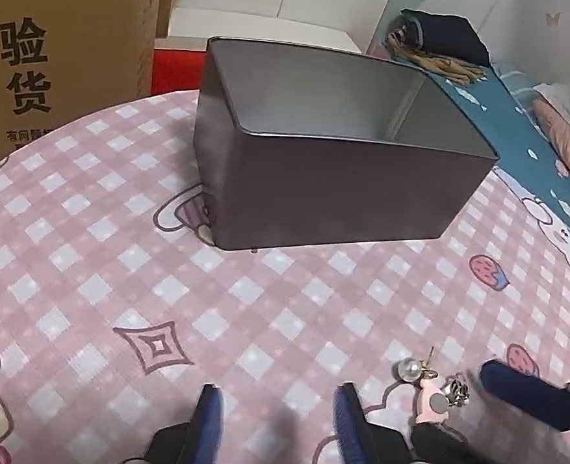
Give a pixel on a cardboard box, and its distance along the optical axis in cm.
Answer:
(46,35), 59.7 cm

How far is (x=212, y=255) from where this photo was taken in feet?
0.616

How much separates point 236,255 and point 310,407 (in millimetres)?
79

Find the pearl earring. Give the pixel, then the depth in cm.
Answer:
(408, 370), 17.1 cm

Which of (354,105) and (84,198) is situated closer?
(84,198)

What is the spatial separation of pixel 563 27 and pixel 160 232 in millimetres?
2002

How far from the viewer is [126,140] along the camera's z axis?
228 mm

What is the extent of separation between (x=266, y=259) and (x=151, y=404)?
0.289 feet

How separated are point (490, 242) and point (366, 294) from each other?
4.74 inches

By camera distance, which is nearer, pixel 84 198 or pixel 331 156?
pixel 331 156

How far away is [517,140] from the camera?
1.128 m

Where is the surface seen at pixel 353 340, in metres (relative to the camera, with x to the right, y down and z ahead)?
(0.032, 0.049, 0.176)

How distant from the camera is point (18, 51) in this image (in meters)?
0.602

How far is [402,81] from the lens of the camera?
250 mm

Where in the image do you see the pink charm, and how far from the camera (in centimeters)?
[434, 404], 16.2 centimeters

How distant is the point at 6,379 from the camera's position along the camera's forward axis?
12.3 centimetres

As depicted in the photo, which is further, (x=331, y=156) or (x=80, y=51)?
(x=80, y=51)

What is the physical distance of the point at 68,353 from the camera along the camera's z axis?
0.454ft

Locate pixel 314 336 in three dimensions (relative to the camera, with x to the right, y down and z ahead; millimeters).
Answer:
(13, 46, 173)

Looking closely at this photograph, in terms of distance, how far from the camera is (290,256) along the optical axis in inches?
7.84
